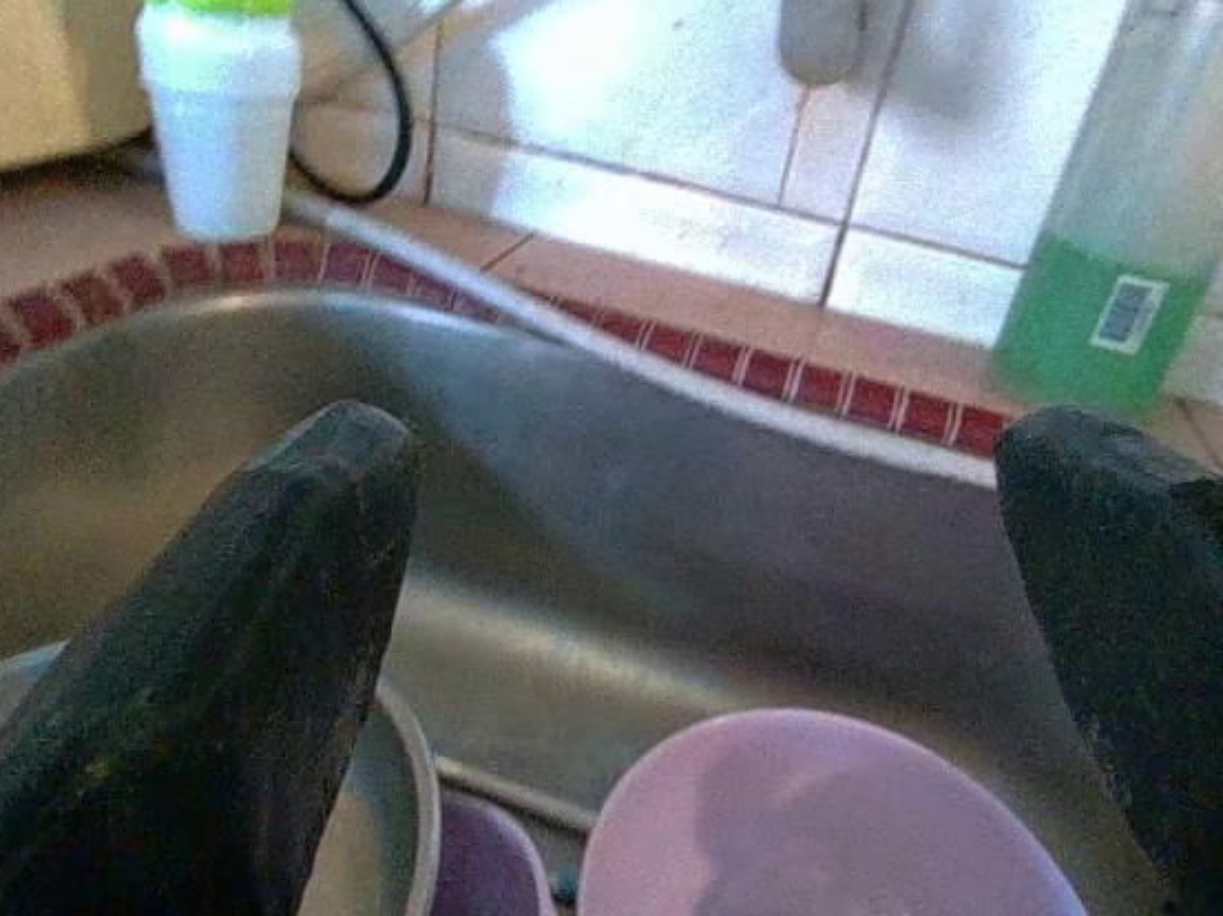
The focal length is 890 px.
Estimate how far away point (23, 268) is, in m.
0.288
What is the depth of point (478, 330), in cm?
33.5
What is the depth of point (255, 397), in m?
0.334
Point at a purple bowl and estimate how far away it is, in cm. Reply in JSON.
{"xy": [817, 815], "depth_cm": 28.1}
